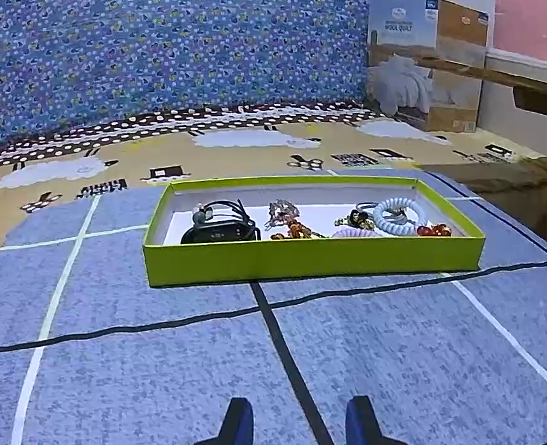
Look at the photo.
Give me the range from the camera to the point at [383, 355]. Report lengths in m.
0.22 metres.
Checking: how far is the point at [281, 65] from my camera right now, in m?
Roughly 1.50 metres.
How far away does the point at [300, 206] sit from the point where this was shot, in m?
Looks like 0.43 metres.
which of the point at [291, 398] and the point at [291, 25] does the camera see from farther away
The point at [291, 25] is the more distant one.
